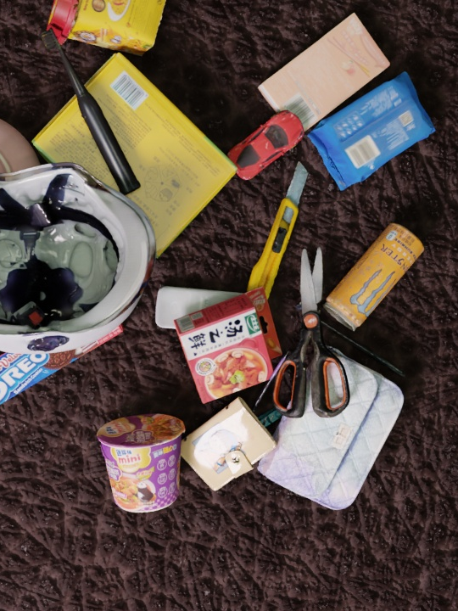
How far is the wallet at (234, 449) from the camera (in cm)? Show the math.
Opposite edges: (195, 472), (259, 421)
Actual size ~ 10.8 cm
Size in the image = sqrt((259 - 195)**2 + (472 - 421)**2) = 82 px
Focal length ~ 780 px
Distance from the camera = focal length * actual size / size in the image = 780 * 10.8 / 82 = 102.7 cm
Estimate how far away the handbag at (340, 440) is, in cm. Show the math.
Opposite edges: (366, 367), (299, 495)
Actual size ~ 19.3 cm
Size in the image = sqrt((366 - 299)**2 + (495 - 367)**2) = 144 px
Distance from the camera = focal length * actual size / size in the image = 780 * 19.3 / 144 = 104.5 cm
